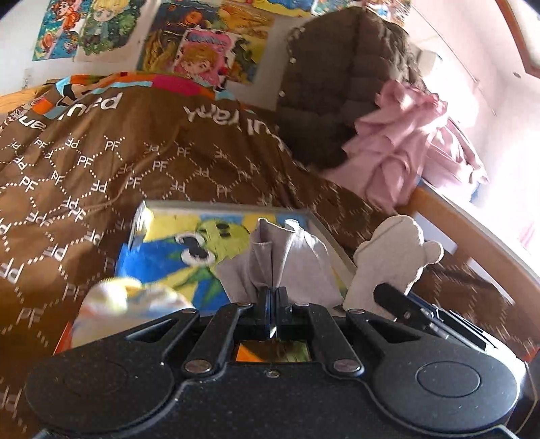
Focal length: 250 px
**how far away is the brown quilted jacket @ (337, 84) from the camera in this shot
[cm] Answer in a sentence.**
As far as I can tell, the brown quilted jacket @ (337, 84) is 71.2 centimeters from the camera.

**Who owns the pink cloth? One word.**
Unknown

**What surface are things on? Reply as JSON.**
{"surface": "brown patterned fabric"}

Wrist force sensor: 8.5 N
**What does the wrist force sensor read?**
The wrist force sensor reads 8.5 N.

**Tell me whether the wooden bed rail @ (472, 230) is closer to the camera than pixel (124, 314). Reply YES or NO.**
NO

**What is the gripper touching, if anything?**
A pale, crumpled item, apparently

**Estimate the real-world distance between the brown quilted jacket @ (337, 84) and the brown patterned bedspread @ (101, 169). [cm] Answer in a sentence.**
The 3D distance between the brown quilted jacket @ (337, 84) and the brown patterned bedspread @ (101, 169) comes to 73.0 centimeters.

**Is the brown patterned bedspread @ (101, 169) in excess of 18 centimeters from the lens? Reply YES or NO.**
YES

